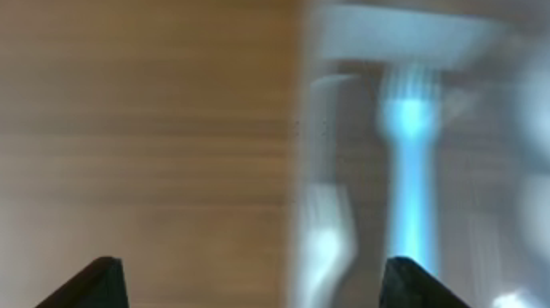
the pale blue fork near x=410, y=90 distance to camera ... 348mm
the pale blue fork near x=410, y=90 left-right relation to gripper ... Right
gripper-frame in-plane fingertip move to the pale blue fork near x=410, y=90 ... Right 101mm, then down 76mm
